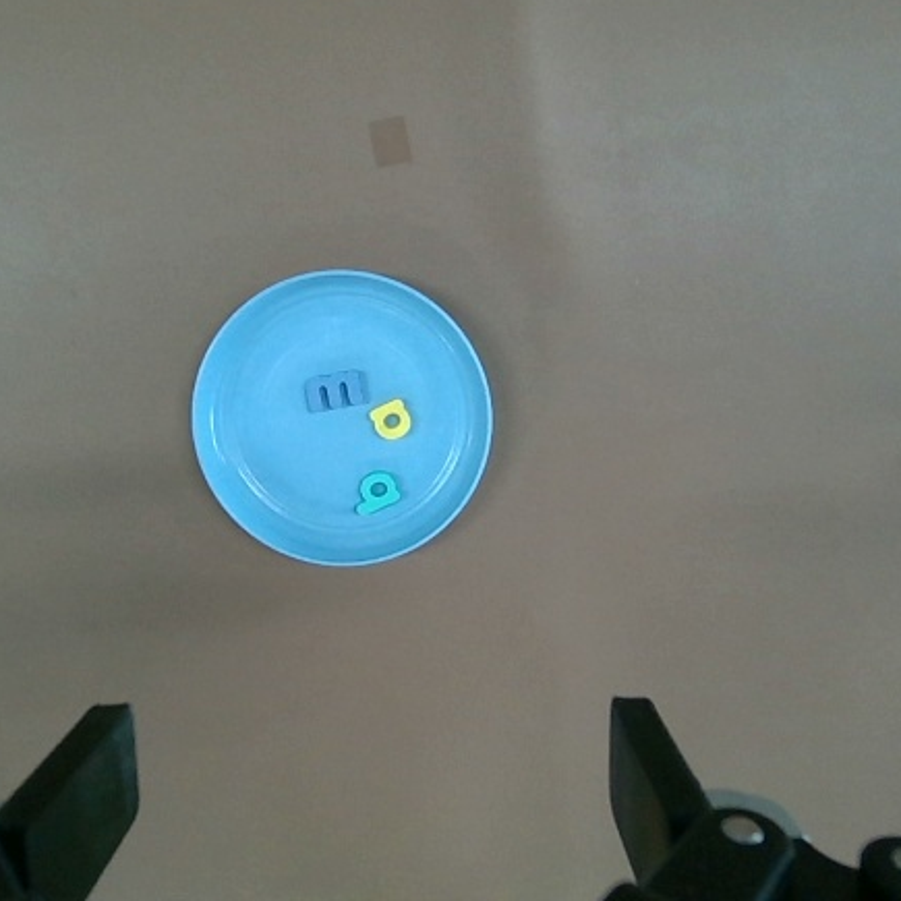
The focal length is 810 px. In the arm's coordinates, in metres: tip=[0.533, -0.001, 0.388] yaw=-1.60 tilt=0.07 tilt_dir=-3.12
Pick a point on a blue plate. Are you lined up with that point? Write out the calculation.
Blue plate: pixel (344, 413)
Spot straight below the gripper: (410, 417)
Offset right in the picture ≈ -0.045 m
Offset up in the picture ≈ 0.003 m
Picture right, in the arm's axes = (cos(yaw), sin(yaw)) = (cos(-1.60), sin(-1.60)) = (-0.029, -1.000)
Picture up, in the arm's axes = (-sin(yaw), cos(yaw)) = (1.000, -0.029)
Move = offset right × picture right + offset up × picture up = -0.045 × (-0.029, -1.000) + 0.003 × (1.000, -0.029) = (0.004, 0.045) m
Goal = tip + move = (0.533, -0.001) + (0.004, 0.045) = (0.537, 0.044) m
Distance to move = √(0.004² + 0.045²) = 0.045 m
Lined up (within 0.02 m)? 0.045 ≥ 0.02, so no
